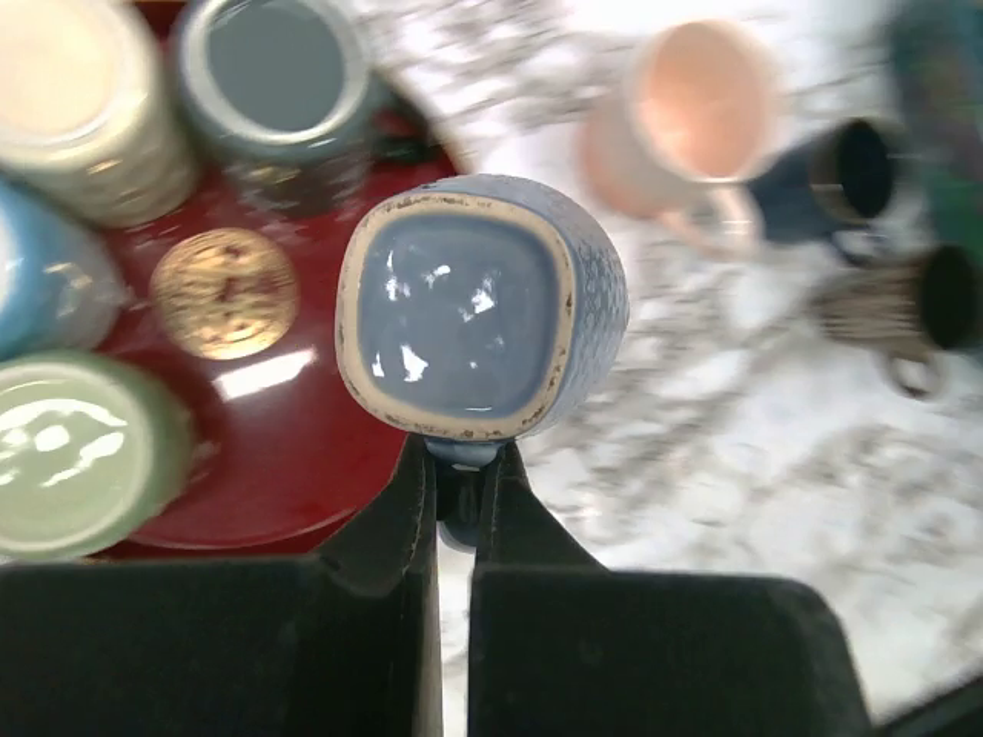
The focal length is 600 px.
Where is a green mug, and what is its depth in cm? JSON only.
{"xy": [77, 455], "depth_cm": 23.0}
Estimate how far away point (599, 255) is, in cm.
11.8
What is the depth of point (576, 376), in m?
0.11
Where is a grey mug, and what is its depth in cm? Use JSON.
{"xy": [275, 68], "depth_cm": 25.3}
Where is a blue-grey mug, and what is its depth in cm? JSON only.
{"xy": [476, 301], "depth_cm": 10.6}
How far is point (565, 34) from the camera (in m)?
0.38
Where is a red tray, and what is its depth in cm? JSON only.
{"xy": [292, 461], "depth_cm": 33.8}
